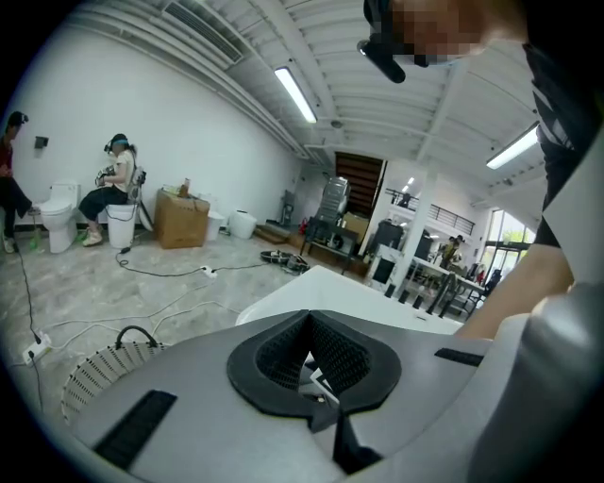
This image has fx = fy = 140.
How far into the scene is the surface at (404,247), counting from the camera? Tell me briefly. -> The surface at (404,247) lies at roughly 256.4 centimeters from the camera.
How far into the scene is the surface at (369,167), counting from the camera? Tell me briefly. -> The surface at (369,167) lies at roughly 326.7 centimeters from the camera.
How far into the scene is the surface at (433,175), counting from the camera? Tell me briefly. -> The surface at (433,175) lies at roughly 220.7 centimeters from the camera.
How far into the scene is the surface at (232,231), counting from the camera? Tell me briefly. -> The surface at (232,231) lies at roughly 279.1 centimeters from the camera.
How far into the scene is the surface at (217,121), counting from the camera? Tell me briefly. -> The surface at (217,121) lies at roughly 178.0 centimeters from the camera.
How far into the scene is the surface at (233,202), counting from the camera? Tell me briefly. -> The surface at (233,202) lies at roughly 282.7 centimeters from the camera.
